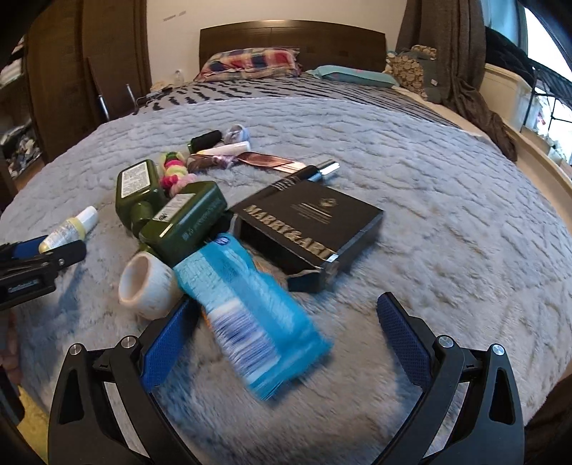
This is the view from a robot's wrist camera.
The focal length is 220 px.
From the viewpoint, the spot at pixel x=117, y=273 is farther than the spot at pixel x=265, y=296 by approximately 3.7 cm.
The spot at pixel x=183, y=347 sits 9.4 cm from the camera.
From the lens, the spot at pixel x=306, y=266 is about 10.8 cm away.
Of the two, the spot at pixel x=428, y=98 and the spot at pixel x=179, y=85, the farther is the spot at pixel x=179, y=85.
The camera sees the spot at pixel x=434, y=180 at a depth of 21.9 cm.
